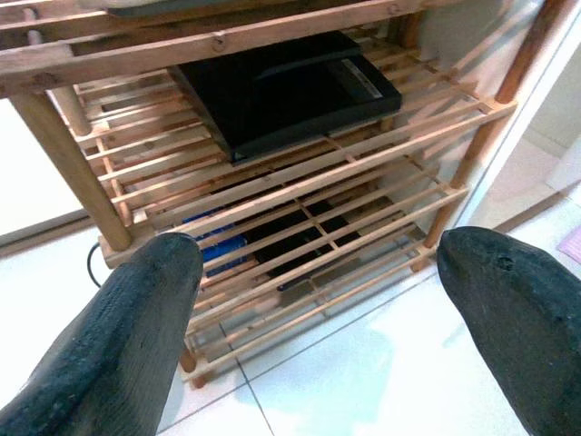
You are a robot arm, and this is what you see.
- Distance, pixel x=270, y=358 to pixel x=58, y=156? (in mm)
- about 592 mm
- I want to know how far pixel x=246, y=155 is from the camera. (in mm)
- about 434 mm
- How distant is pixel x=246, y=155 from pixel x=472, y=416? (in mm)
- about 631 mm
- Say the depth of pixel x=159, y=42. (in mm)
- about 243 mm
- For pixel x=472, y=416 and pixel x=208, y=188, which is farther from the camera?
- pixel x=472, y=416
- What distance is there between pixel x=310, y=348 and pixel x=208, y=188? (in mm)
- about 443 mm
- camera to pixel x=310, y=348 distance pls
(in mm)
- about 752 mm
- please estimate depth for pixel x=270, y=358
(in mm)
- about 742 mm
